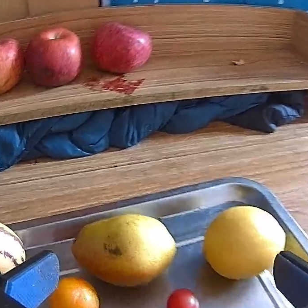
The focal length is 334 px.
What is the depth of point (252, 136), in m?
0.403
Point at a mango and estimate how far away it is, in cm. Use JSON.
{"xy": [124, 250], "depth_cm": 21.7}
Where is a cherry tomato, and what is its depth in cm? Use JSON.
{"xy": [183, 306], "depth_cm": 21.4}
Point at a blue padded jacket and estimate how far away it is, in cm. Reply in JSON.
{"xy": [73, 134], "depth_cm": 35.3}
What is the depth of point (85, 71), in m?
0.375
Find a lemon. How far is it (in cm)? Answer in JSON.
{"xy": [243, 241], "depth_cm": 22.5}
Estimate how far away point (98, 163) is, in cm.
35.4
